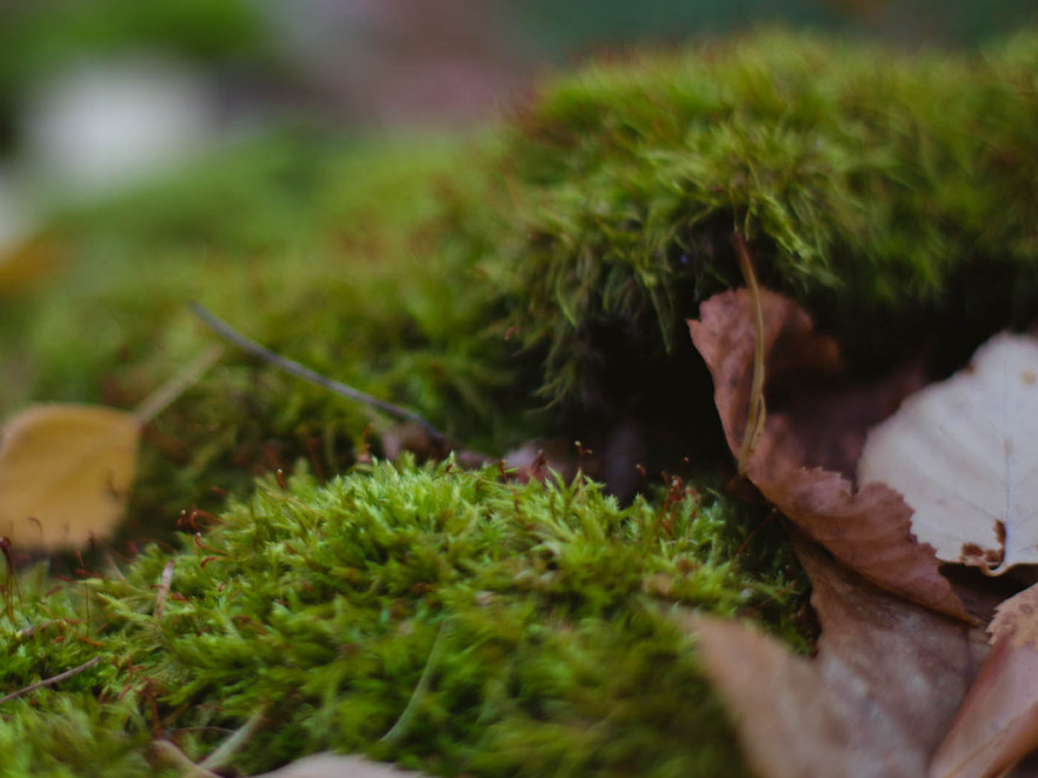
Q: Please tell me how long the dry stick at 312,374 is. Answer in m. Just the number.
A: 0.054
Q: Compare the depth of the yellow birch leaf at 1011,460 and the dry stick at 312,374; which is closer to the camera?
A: yellow birch leaf
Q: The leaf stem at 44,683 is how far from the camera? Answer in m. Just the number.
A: 0.170
